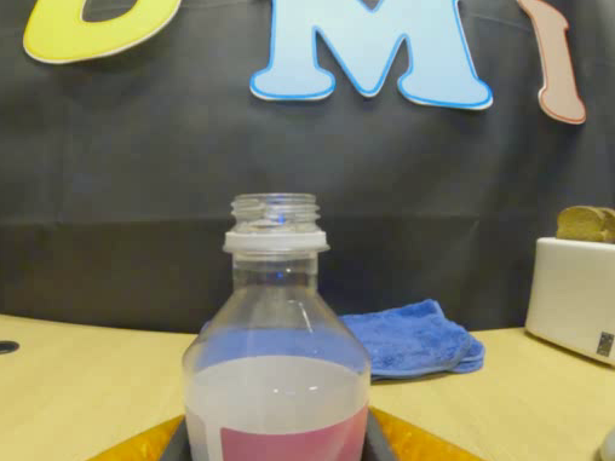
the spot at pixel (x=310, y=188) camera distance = 0.554 m
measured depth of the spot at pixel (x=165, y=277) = 0.540 m
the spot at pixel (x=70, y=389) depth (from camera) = 0.336 m
